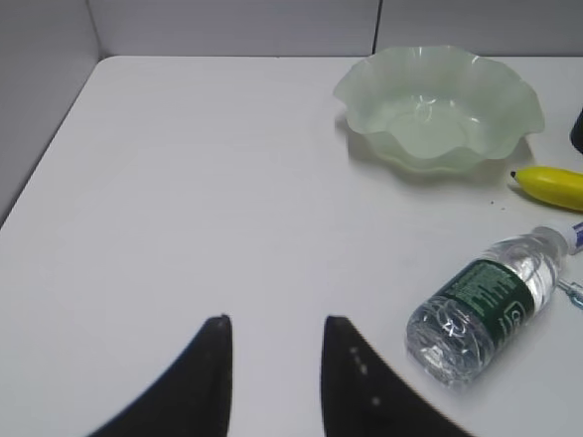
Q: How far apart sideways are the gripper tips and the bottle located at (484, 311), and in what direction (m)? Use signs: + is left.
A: -0.148
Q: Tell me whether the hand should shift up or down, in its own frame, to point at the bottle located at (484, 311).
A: down
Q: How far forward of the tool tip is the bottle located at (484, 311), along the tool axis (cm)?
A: 19.8
